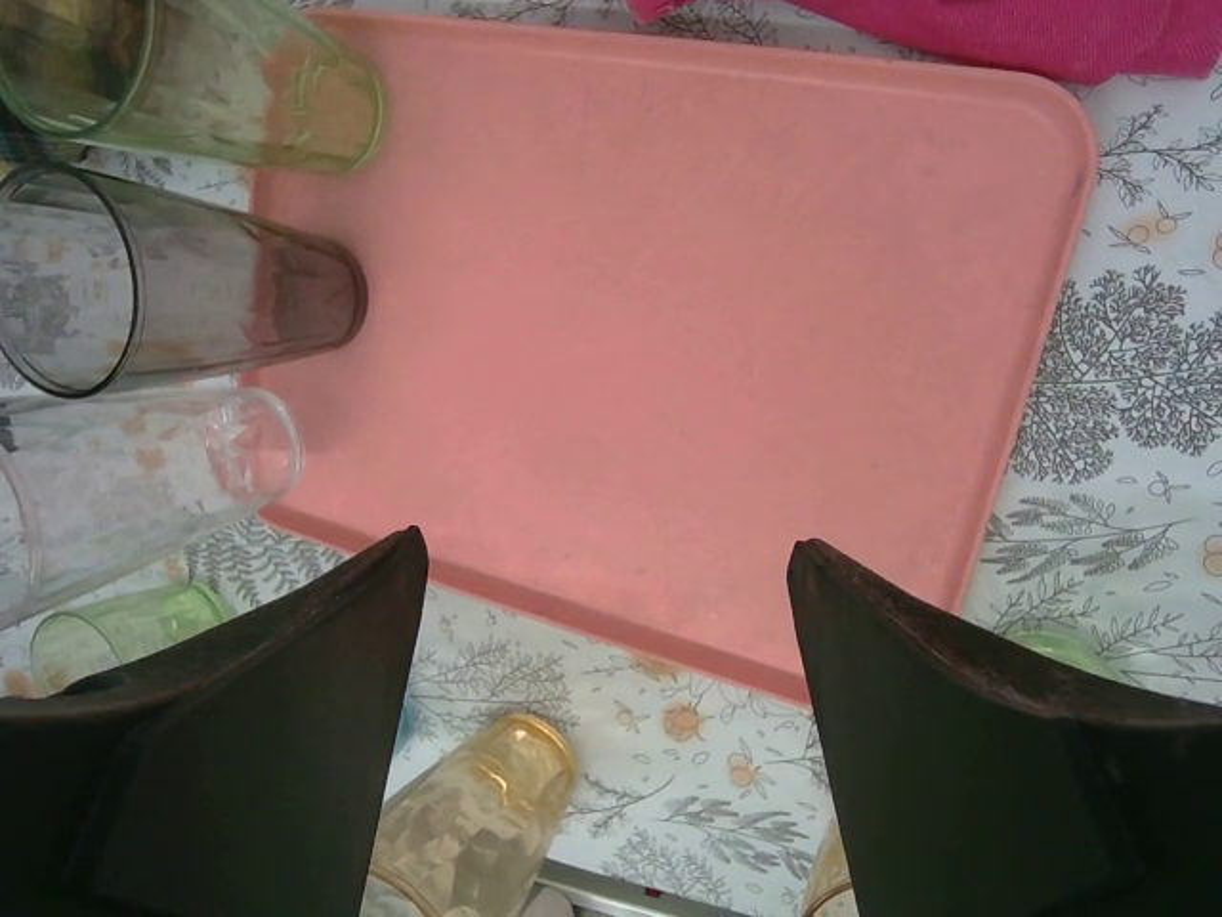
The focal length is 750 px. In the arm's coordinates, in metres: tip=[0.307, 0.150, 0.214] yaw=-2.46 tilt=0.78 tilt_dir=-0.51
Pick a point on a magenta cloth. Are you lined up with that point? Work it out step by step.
Magenta cloth: pixel (1062, 39)
Going straight down, the gripper lands at: (766, 435)
Error right in the image ~ 0.101 m
Error up in the image ~ 0.146 m
Image right, in the arm's axes = (cos(yaw), sin(yaw)) = (cos(-2.46), sin(-2.46)) = (-0.777, -0.630)
Image up, in the arm's axes = (-sin(yaw), cos(yaw)) = (0.630, -0.777)
Move = error right * image right + error up * image up = 0.101 * (-0.777, -0.630) + 0.146 * (0.630, -0.777) = (0.014, -0.177) m
New position = tip + move = (0.307, 0.150) + (0.014, -0.177) = (0.321, -0.027) m
Distance to move = sqrt(0.014**2 + (-0.177)**2) = 0.178 m
Lined up (within 0.02 m)? 0.178 >= 0.02, so no
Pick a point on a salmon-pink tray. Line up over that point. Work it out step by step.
Salmon-pink tray: pixel (711, 300)
Going straight down, the gripper lands at: (766, 435)
Error right in the image ~ -0.025 m
Error up in the image ~ 0.059 m
Image right, in the arm's axes = (cos(yaw), sin(yaw)) = (cos(-2.46), sin(-2.46)) = (-0.777, -0.630)
Image up, in the arm's axes = (-sin(yaw), cos(yaw)) = (0.630, -0.777)
Move = error right * image right + error up * image up = -0.025 * (-0.777, -0.630) + 0.059 * (0.630, -0.777) = (0.057, -0.030) m
New position = tip + move = (0.307, 0.150) + (0.057, -0.030) = (0.364, 0.120) m
Distance to move = sqrt(0.057**2 + (-0.030)**2) = 0.064 m
Lined up already (within 0.02 m)? 0.064 >= 0.02, so no
